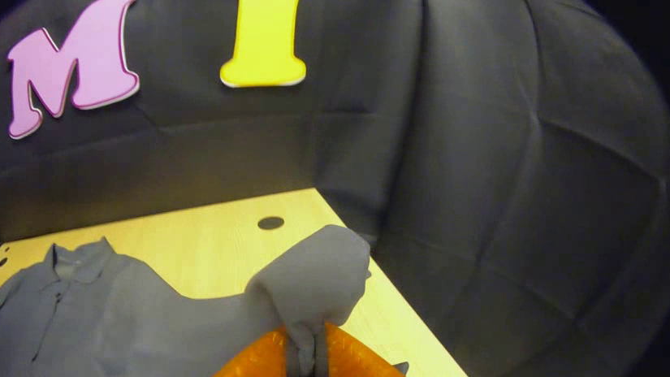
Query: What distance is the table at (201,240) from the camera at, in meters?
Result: 0.434
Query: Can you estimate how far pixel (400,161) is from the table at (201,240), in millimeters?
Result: 471
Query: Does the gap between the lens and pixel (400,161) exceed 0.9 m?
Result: No.
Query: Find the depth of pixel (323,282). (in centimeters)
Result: 14.1
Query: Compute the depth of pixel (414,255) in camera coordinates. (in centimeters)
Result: 56.5
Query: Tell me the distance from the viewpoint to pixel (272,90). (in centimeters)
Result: 46.4
